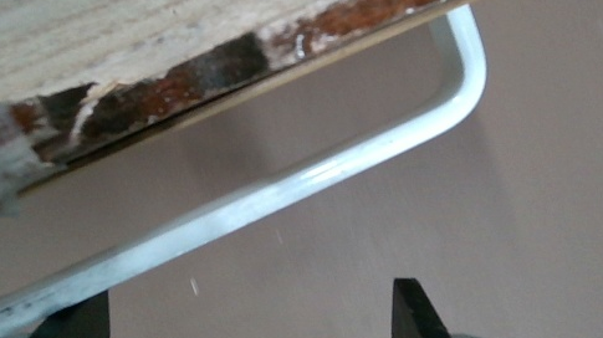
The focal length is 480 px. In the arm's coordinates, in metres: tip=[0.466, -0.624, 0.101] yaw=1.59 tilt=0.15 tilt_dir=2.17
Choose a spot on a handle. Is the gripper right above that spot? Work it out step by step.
Handle: at (228, 211)
Going straight down, the gripper lands at: (239, 232)
Offset right in the image ≈ -0.007 m
Offset up in the image ≈ 0.039 m
Image right, in the arm's axes = (cos(yaw), sin(yaw)) = (cos(1.59), sin(1.59)) = (-0.019, 1.000)
Image up, in the arm's axes = (-sin(yaw), cos(yaw)) = (-1.000, -0.019)
Move = offset right · image right + offset up · image up = -0.007 · (-0.019, 1.000) + 0.039 · (-1.000, -0.019) = (-0.039, -0.008) m
Target = tip + move = (0.466, -0.624) + (-0.039, -0.008) = (0.427, -0.632) m
Length of the move = √((-0.039)² + (-0.008)²) = 0.040 m
Lined up (within 0.02 m)? 0.040 ≥ 0.02, so no
